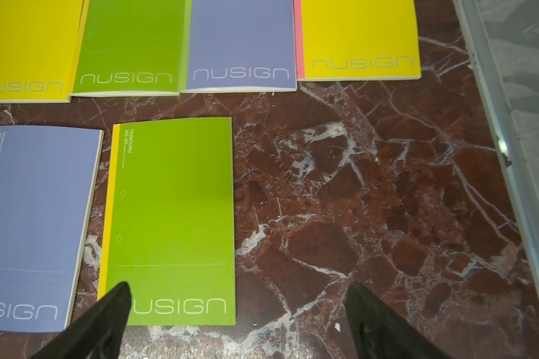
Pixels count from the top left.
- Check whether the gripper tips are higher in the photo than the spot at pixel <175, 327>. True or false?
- True
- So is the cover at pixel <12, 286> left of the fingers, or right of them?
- Left
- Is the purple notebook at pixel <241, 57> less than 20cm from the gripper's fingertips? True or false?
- False
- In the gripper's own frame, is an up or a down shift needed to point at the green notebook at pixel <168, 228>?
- Down
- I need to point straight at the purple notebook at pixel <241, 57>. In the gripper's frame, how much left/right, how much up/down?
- Right by 0.2cm, up by 8.1cm
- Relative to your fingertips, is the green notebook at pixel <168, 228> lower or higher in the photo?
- Higher
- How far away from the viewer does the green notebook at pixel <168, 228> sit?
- 24.4cm
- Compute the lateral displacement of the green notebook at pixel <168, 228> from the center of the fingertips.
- Left by 8.0cm
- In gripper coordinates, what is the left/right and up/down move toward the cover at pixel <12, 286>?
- Left by 25.5cm, down by 13.2cm
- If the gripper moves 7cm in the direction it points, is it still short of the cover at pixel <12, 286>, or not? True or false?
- True
